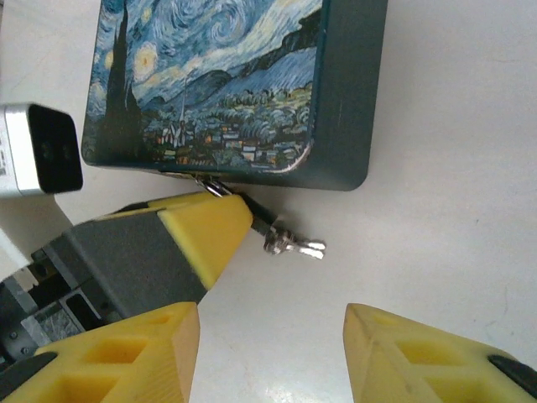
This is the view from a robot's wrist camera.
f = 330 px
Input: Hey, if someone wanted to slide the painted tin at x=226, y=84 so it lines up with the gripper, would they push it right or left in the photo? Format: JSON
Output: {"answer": "right"}
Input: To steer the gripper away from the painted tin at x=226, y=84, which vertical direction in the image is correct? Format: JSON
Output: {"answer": "down"}
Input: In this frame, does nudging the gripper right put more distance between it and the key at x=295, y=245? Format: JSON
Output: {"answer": false}
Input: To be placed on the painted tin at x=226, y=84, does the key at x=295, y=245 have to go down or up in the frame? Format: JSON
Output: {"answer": "up"}
